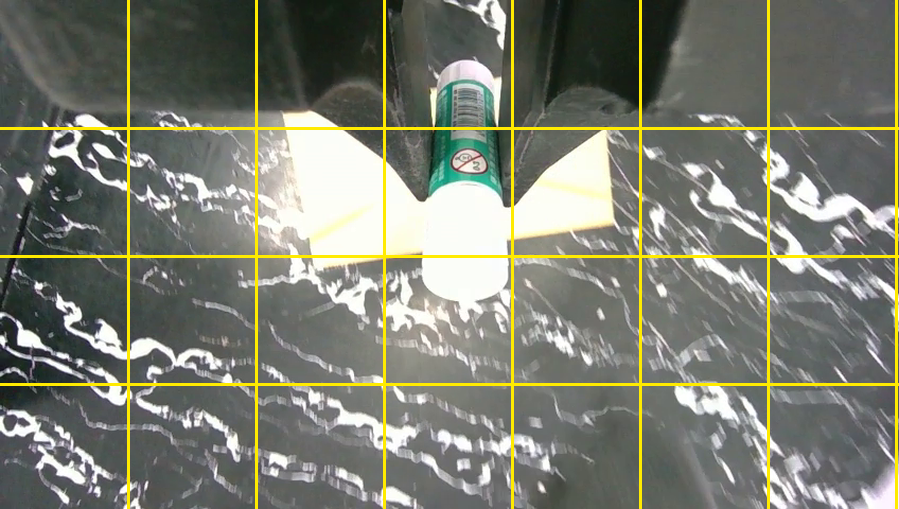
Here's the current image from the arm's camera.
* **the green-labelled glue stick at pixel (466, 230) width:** 1.8 centimetres
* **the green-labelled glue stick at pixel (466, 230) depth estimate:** 10.5 centimetres
